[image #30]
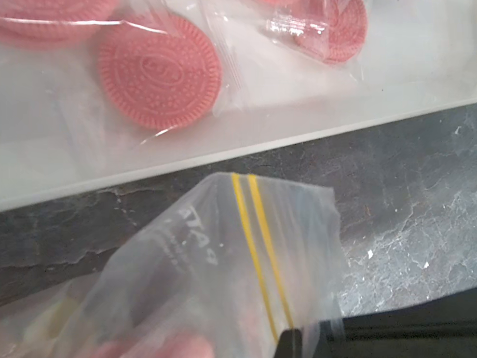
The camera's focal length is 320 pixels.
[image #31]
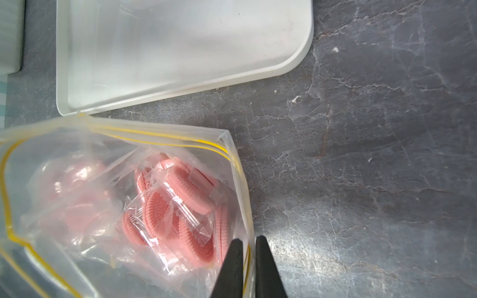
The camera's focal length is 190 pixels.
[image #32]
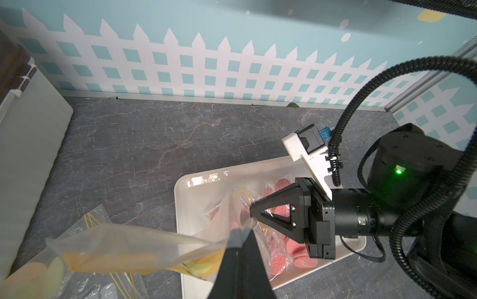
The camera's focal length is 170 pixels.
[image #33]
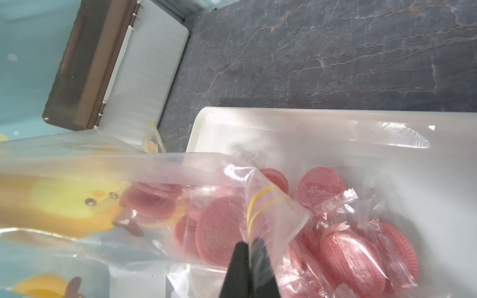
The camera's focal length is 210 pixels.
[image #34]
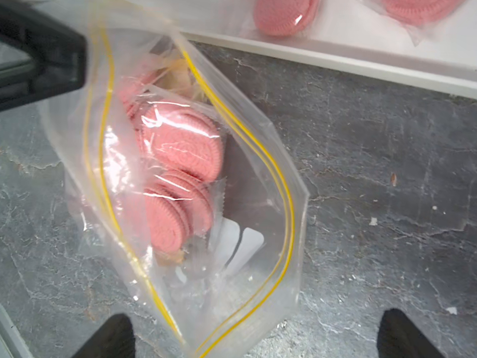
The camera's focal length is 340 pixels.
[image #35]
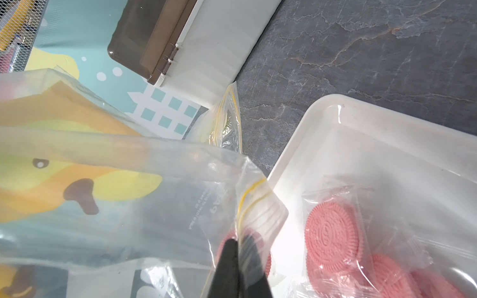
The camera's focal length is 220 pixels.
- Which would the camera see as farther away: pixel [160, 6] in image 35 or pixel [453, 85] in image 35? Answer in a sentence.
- Pixel [160, 6] in image 35 is farther.
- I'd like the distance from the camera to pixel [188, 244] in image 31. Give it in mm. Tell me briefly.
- Estimated at 164 millimeters.
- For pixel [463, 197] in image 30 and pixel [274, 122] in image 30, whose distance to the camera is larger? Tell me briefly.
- Probably pixel [463, 197] in image 30.
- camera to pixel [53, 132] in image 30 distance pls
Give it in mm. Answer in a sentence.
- Its depth is about 128 millimeters.
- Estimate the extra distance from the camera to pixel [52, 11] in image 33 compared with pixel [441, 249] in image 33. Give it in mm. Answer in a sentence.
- Pixel [52, 11] in image 33 is 387 millimeters farther back.
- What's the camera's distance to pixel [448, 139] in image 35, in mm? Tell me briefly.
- Maybe 143 millimeters.
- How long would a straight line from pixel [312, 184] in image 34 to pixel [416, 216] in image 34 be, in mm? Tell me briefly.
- Just about 60 millimeters.
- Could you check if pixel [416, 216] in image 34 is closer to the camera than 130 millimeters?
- no
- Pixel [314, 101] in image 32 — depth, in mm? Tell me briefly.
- 602 millimeters or so.
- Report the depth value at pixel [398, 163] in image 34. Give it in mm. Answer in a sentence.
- The depth is 188 millimeters.
